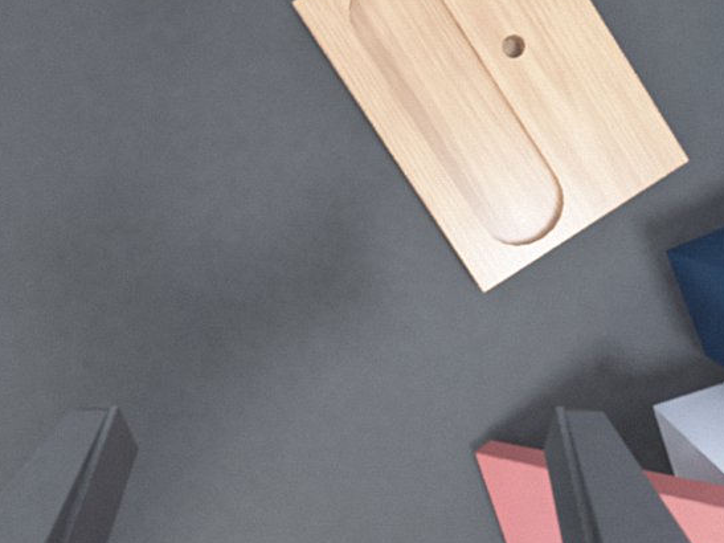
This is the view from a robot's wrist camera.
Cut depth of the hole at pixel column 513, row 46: 0.010 m
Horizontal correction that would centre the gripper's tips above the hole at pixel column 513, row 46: 0.115 m
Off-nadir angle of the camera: 10 deg
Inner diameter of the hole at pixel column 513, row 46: 0.010 m
